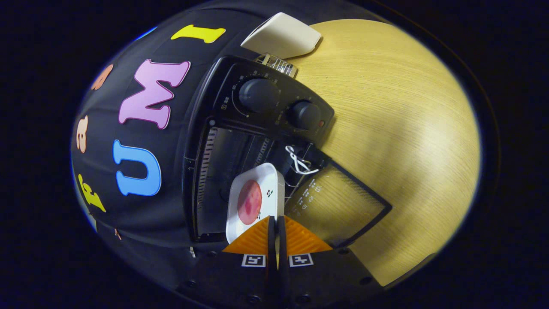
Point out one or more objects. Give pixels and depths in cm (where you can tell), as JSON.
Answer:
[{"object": "black toaster oven", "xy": [266, 102], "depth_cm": 12.1}, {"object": "white looped cord", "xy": [298, 162]}, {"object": "white square plate", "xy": [268, 180]}, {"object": "wooden table", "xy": [395, 128], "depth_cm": 14.2}, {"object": "metal rack", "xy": [279, 64], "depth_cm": 28.7}]

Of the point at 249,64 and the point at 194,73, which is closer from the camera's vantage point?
the point at 249,64

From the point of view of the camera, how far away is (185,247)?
542 mm

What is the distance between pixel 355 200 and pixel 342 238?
8.3 centimetres

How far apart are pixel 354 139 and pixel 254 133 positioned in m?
0.150

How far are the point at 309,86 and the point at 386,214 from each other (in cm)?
31.3

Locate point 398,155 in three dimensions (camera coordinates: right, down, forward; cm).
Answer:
(16.3, -0.7, 13.9)

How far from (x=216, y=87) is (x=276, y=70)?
0.213 feet

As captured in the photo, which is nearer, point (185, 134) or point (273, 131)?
point (273, 131)

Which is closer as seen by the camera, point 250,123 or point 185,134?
point 250,123

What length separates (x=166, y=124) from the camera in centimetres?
47.4

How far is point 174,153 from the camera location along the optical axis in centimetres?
54.7

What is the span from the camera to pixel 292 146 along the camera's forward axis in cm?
18.8

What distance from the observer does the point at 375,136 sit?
0.168m

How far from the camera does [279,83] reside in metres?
0.128

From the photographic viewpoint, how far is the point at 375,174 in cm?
16.5

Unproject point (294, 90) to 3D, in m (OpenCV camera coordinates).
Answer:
(0.018, -0.091, 0.141)

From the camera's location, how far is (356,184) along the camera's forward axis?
0.185 meters
